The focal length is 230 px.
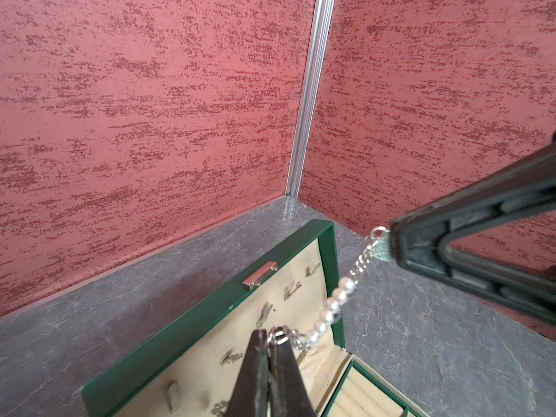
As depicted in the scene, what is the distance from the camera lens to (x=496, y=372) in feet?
1.256

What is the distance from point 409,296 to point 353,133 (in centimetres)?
39.9

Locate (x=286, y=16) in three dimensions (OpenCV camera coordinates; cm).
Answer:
(1.9, -41.3, 53.8)

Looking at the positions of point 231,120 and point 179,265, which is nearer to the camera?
point 179,265

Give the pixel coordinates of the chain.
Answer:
(335,302)

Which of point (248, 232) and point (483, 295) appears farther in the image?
point (248, 232)

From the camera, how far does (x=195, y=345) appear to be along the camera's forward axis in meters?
0.158

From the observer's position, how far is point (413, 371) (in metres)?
0.361

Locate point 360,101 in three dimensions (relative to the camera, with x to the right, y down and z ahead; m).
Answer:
(0.214, -0.259, 0.617)

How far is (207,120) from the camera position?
0.486 metres

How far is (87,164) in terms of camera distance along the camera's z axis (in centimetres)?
35.4

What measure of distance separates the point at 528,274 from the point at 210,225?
0.599 m

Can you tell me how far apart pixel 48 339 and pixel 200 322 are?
0.332m

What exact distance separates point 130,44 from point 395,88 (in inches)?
21.40

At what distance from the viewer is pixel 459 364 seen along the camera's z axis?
15.07 inches

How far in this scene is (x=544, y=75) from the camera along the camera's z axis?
41.6 centimetres

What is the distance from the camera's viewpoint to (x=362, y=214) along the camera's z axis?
0.701 m

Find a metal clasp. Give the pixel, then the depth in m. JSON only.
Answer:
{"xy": [260, 276], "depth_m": 0.177}
